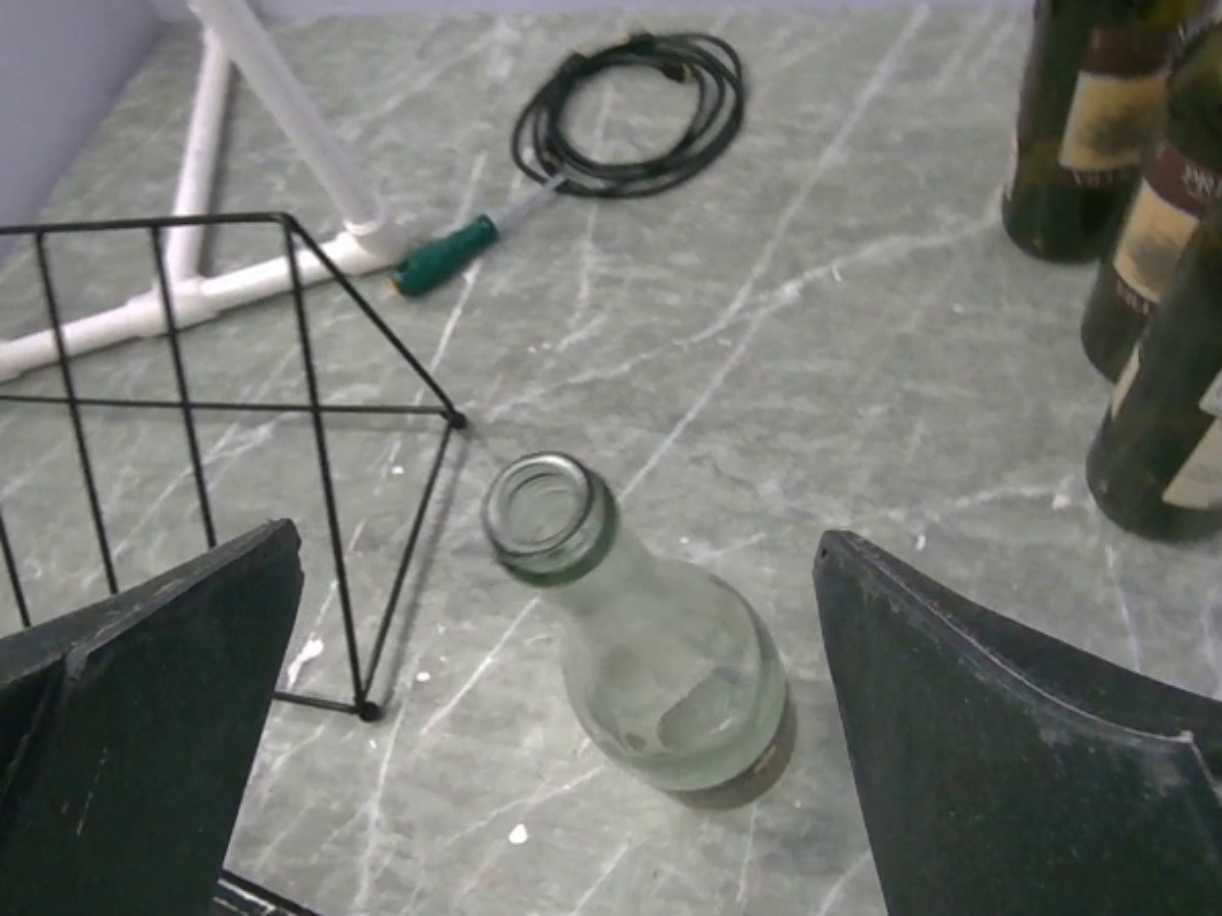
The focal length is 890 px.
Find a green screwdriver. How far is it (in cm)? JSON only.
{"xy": [441, 258], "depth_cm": 64.9}
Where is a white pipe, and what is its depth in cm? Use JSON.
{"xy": [292, 109], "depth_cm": 55.4}
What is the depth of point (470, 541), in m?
0.553
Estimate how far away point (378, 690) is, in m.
0.523
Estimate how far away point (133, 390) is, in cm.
70.1
